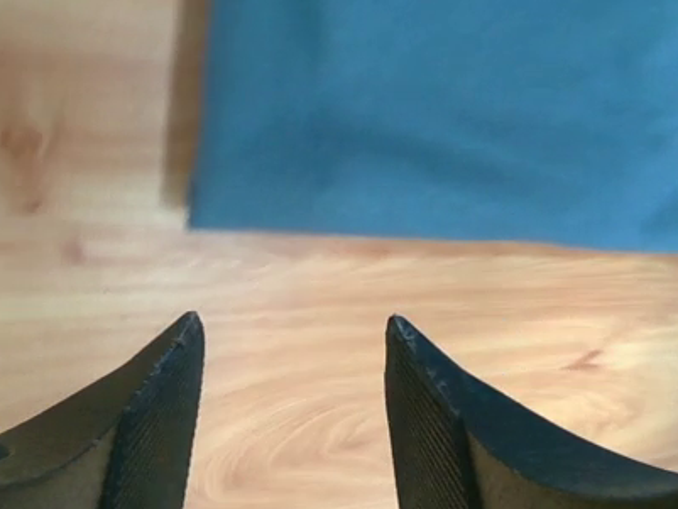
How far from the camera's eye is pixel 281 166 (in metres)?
0.21

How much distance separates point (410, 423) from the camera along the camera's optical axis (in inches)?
4.56

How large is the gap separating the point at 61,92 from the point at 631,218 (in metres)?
0.23

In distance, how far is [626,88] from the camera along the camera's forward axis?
0.28 m

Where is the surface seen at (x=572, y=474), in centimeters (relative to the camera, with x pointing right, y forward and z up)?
(2.3, 6.8, -2.2)

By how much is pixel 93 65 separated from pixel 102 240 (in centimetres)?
5.3

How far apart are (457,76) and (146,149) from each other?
0.356ft

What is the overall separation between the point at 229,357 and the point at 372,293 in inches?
2.42

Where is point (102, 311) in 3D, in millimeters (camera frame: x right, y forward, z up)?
(-76, 208, -18)

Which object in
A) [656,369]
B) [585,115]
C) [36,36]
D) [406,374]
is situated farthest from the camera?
[656,369]

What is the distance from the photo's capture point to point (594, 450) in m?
0.08

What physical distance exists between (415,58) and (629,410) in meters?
0.26

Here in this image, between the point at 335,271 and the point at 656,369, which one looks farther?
the point at 656,369

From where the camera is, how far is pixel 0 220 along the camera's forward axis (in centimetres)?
18.3

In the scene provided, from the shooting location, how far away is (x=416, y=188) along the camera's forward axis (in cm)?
23.5

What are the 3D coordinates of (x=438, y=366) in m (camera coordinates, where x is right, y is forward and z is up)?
(0.017, 0.114, -0.019)

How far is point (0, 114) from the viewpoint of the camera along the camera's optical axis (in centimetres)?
17.4

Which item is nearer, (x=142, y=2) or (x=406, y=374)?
(x=406, y=374)

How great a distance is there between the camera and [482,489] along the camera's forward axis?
7.3 centimetres

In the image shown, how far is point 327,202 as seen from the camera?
0.22 meters

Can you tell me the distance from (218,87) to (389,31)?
0.06m

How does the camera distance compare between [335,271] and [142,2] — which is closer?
[142,2]

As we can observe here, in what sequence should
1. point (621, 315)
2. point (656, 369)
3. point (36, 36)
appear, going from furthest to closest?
point (656, 369) → point (621, 315) → point (36, 36)
